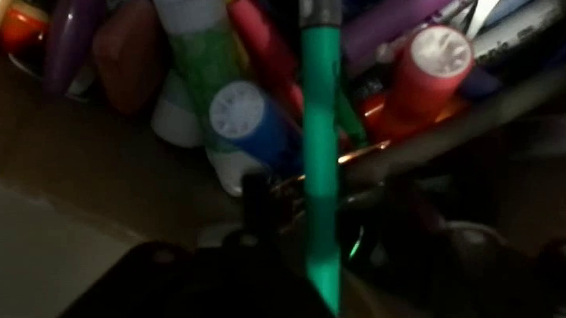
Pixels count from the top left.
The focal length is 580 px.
camera range to pixel (x=5, y=257) (centimeters):
18
pixel (x=545, y=159) vs the brown box located at (x=45, y=157) farther:
pixel (x=545, y=159)
estimated depth of the red glue stick located at (x=427, y=65) (centimeters):
17
measured distance the red glue stick located at (x=427, y=65) to the brown box located at (x=45, y=157) (centimeters):
11
